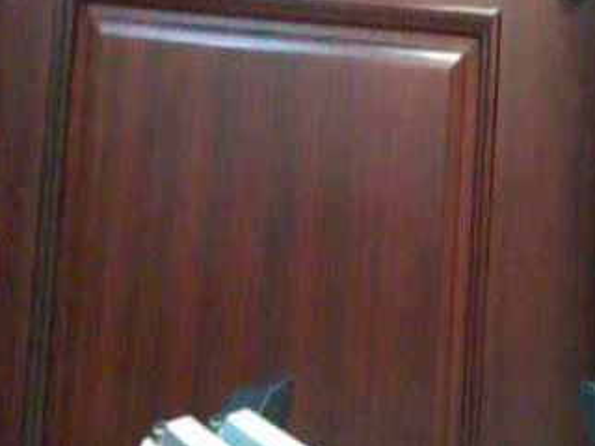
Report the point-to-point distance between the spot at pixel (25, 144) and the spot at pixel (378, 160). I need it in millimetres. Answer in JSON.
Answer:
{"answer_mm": 343}
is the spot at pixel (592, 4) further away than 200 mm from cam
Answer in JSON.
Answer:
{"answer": true}
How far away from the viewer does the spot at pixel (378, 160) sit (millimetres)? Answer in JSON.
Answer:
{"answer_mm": 585}
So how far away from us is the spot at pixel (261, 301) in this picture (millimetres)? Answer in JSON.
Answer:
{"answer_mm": 603}
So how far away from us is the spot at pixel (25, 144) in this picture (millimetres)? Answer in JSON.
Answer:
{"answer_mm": 640}
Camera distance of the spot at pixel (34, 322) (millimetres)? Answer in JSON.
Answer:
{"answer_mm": 636}
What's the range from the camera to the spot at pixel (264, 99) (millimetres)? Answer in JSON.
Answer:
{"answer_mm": 604}
